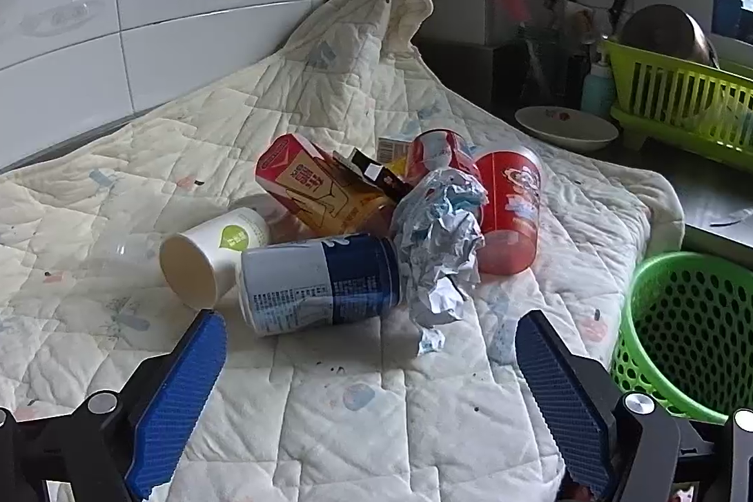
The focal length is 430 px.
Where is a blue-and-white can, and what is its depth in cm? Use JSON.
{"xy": [335, 280], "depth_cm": 28.3}
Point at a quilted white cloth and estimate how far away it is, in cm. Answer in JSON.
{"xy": [362, 492], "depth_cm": 19.8}
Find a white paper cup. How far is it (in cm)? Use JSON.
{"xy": [201, 258], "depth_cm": 29.9}
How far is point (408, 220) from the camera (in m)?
0.288
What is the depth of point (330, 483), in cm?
20.3
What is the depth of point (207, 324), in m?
0.103
